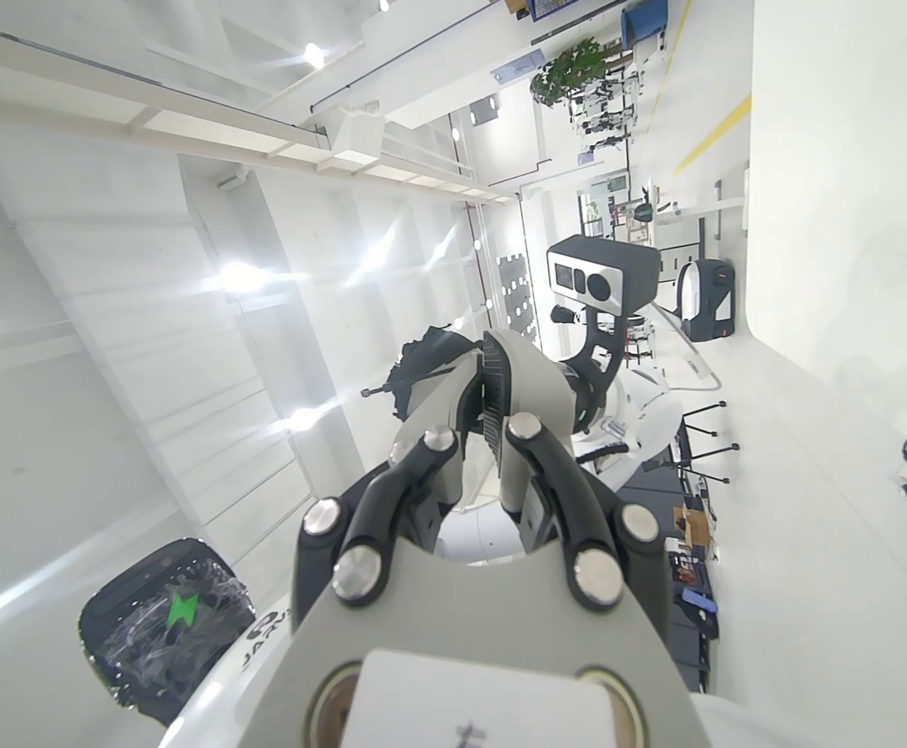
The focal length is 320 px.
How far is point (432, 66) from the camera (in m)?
3.634
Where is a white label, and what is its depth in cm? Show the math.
Position in the image: (411, 700)
Opposite edges: (354, 698), (609, 698)
Span in pixels = 609 - 354 = 255 px
Actual span ≈ 4.1 cm
Depth = focal length * actual span / span in pixels = 320 * 4.1 / 255 = 5.1 cm
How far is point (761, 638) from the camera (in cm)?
230.8
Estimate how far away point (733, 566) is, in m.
3.033
